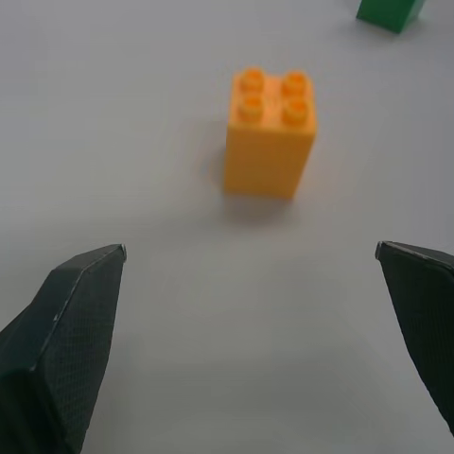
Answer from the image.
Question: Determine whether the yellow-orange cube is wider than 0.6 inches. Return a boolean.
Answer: true

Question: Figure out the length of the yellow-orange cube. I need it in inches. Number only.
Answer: 1.9

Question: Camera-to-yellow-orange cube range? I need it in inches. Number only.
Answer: 5.3

